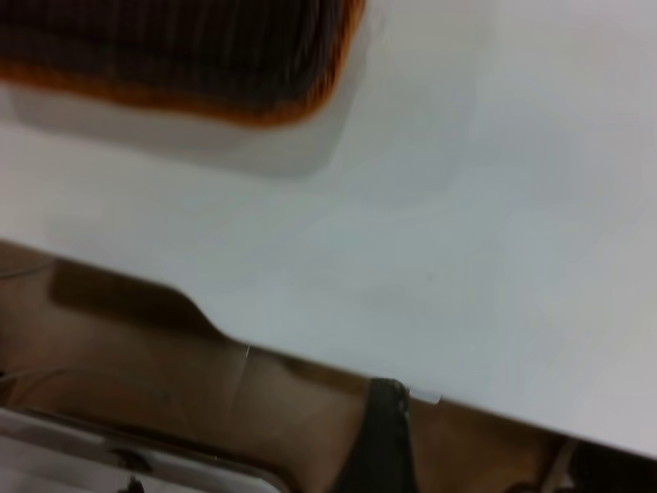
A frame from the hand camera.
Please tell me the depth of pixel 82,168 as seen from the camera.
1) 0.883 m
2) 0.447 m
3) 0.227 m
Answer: 2
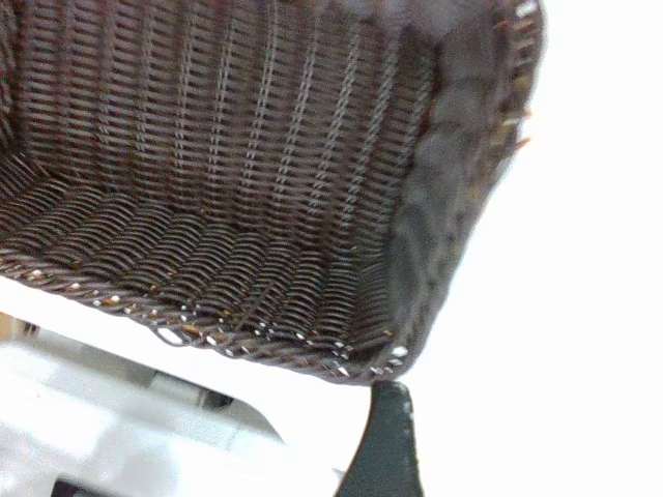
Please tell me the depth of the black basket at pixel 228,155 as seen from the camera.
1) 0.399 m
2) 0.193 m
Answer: 1
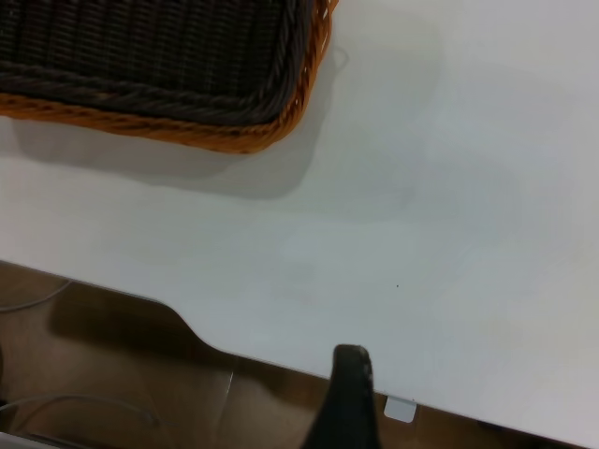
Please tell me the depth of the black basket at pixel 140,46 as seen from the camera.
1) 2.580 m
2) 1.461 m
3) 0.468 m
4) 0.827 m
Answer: 3
